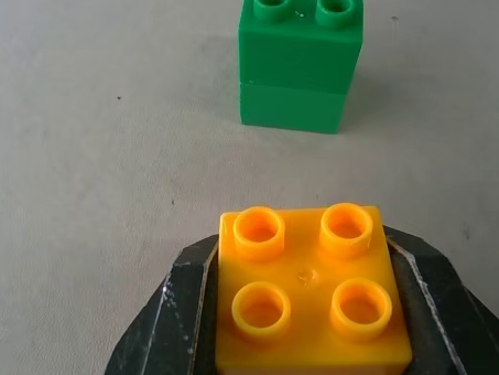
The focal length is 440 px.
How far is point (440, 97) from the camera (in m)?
0.14
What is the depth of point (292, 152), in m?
0.13
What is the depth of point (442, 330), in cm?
6.3
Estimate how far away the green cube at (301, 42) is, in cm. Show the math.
True size ≈ 3.1 cm
Edges: (238, 41), (361, 44)
Size in the image = √((361 - 238)² + (44 - 41)²) = 123 px
Distance from the camera = focal length · true size / size in the image = 440 · 3.1 / 123 = 11.1 cm
